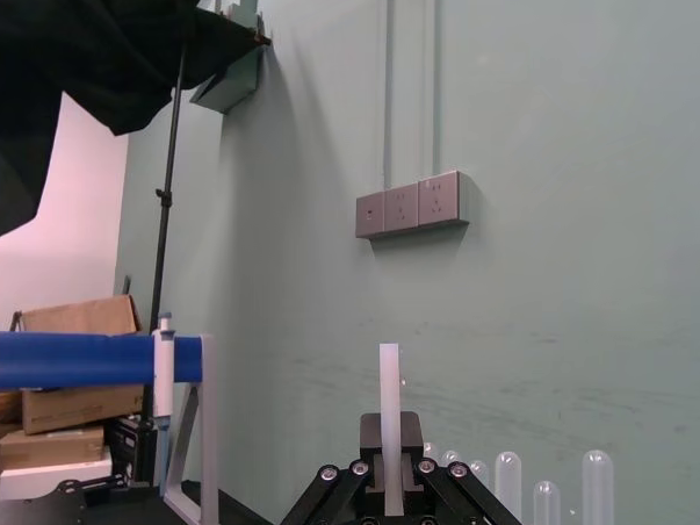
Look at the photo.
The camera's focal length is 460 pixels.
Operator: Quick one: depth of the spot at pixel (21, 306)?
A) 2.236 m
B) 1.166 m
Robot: A
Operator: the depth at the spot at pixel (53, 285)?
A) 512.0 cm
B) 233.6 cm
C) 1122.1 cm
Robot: B
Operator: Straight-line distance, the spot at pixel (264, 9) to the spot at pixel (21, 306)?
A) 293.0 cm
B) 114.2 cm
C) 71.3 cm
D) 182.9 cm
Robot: D
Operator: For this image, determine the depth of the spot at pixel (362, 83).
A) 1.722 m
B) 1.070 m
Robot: B
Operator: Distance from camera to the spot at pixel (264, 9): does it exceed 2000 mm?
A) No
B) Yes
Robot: A
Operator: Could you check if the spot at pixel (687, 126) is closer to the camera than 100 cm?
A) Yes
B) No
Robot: A
